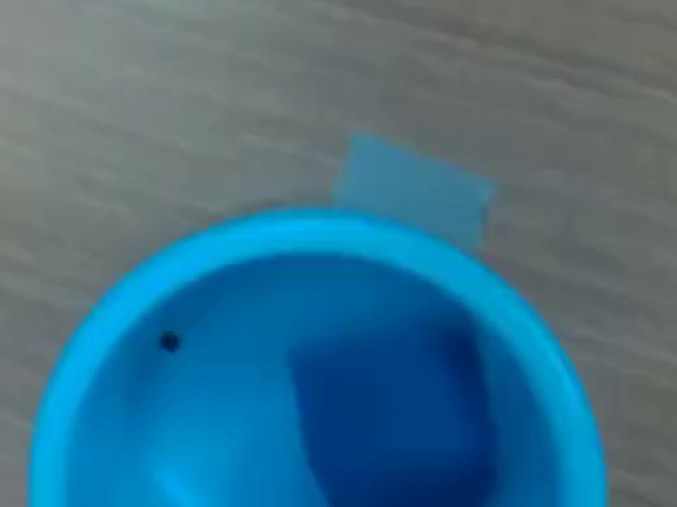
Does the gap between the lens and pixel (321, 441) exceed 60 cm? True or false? False.
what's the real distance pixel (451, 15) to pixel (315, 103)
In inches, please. 1.4 in.
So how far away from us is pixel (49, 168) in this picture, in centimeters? 28.6 cm.
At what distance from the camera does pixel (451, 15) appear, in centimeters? 28.2 cm.
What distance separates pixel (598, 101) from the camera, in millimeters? 286 mm.
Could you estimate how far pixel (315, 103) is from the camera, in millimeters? 284 mm.
